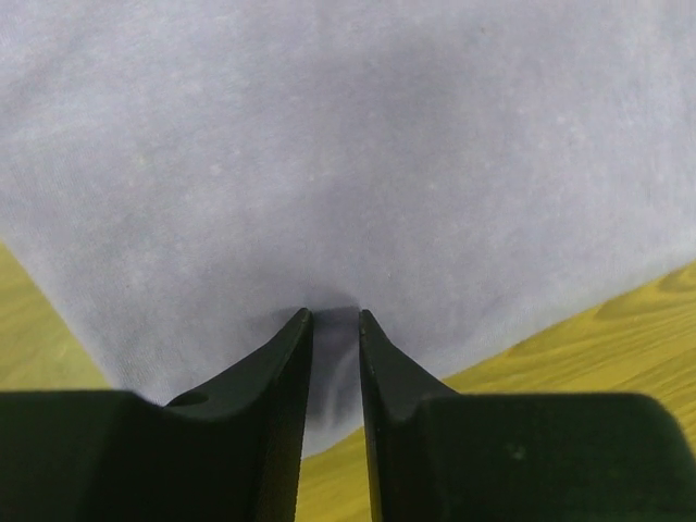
<question>The spot at pixel <456, 251> is less than 40 cm from camera, true? Return JSON.</question>
<answer>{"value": true}</answer>
<question>the spot at pixel <629, 253> further than 10 cm from cam
Return JSON.</question>
<answer>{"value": true}</answer>
<question>Find the distance between the spot at pixel <376, 27> and the camera. (Unit: centimeters) Return JSON.</question>
<answer>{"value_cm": 14.1}</answer>
<question>What's the range from the camera to the spot at pixel <384, 168>? (Unit: centimeters) Return JSON.</question>
<answer>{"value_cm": 15.6}</answer>
<question>How far into the scene is the spot at pixel <266, 261>, counting from the camera? (Unit: centimeters) Return JSON.</question>
<answer>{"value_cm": 14.1}</answer>
<question>Pick the nearer of the spot at pixel <294, 459> and the spot at pixel <488, 303>. Return JSON.</question>
<answer>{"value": "spot at pixel <294, 459>"}</answer>
<question>Now find how far the spot at pixel <266, 261> is from the spot at pixel <456, 251>. (Unit: centimeters) Return JSON.</question>
<answer>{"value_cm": 7.5}</answer>
